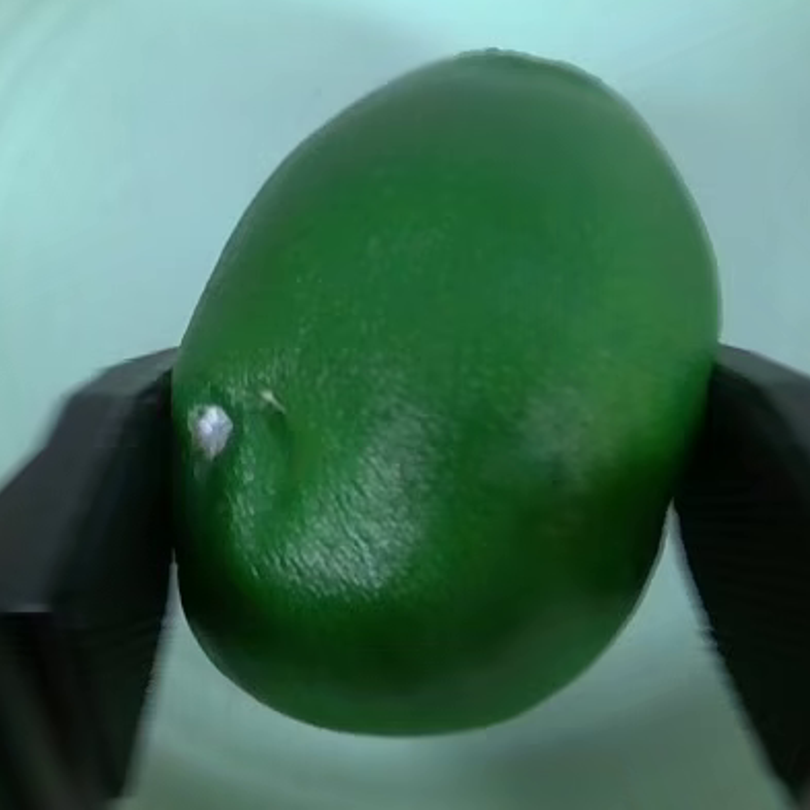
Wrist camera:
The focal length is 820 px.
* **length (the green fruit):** 7 centimetres
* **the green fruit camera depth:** 7 centimetres
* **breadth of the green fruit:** 5 centimetres
